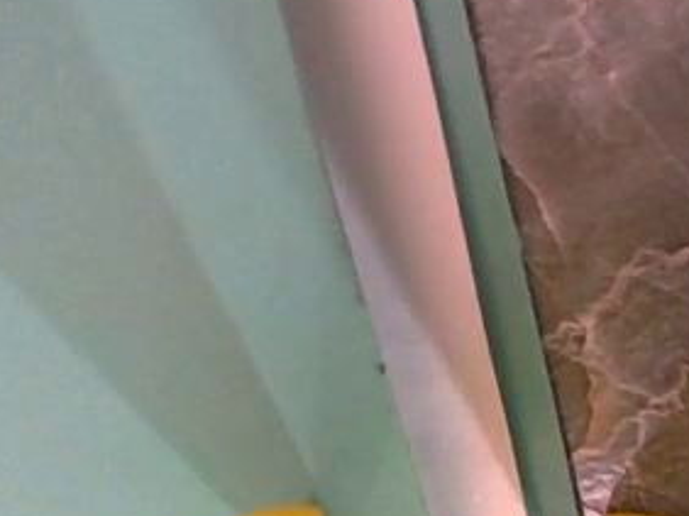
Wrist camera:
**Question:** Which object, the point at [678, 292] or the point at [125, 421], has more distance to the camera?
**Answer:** the point at [125, 421]

